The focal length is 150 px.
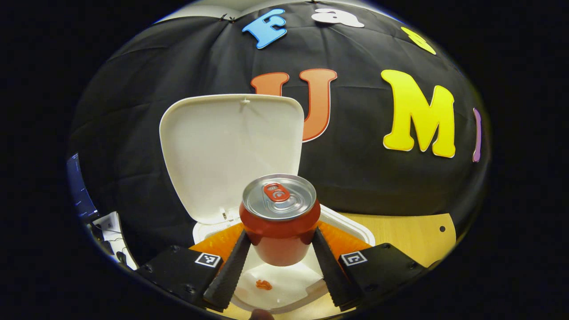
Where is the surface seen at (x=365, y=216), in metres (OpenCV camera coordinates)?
(0.342, 0.255, 0.487)

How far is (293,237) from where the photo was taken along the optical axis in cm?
8.8

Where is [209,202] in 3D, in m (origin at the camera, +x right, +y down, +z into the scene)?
(-0.098, 0.058, 0.162)

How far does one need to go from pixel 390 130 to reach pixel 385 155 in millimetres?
89

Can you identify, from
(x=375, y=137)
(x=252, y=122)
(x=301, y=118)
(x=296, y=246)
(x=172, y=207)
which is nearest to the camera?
(x=296, y=246)

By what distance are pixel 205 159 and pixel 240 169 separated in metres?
0.049

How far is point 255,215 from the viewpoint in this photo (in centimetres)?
8.8

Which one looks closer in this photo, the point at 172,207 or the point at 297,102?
the point at 297,102

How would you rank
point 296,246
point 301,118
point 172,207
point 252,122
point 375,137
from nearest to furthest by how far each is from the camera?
point 296,246
point 252,122
point 301,118
point 375,137
point 172,207

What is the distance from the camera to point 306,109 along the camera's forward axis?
0.410m

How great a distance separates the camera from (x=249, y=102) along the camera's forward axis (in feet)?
0.476

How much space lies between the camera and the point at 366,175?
400 millimetres

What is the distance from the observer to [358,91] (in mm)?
330

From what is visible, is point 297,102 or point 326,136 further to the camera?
point 326,136

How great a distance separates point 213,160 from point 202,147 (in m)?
0.022

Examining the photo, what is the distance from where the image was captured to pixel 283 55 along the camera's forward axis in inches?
14.77

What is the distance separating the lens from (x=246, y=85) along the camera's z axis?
1.502ft

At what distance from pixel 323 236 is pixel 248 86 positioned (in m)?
0.565

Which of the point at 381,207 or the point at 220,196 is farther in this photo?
the point at 381,207

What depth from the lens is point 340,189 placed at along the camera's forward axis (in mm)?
454

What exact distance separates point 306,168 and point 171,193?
24.59 inches

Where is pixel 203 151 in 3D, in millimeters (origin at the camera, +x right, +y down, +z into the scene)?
(-88, -14, 136)

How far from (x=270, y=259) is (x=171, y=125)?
0.597 ft
